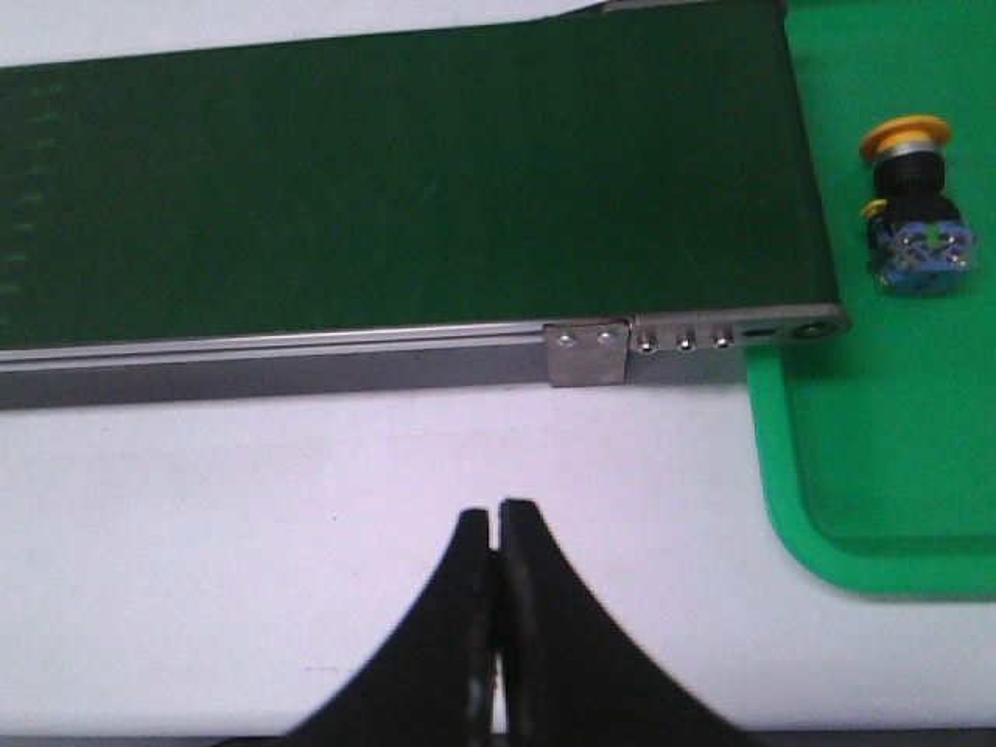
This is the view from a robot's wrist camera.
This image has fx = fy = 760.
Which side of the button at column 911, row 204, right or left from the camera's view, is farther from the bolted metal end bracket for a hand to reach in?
Right

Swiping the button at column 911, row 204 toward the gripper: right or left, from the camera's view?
Left

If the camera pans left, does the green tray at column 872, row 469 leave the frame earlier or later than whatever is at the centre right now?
Earlier

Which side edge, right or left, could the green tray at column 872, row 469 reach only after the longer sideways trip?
Left

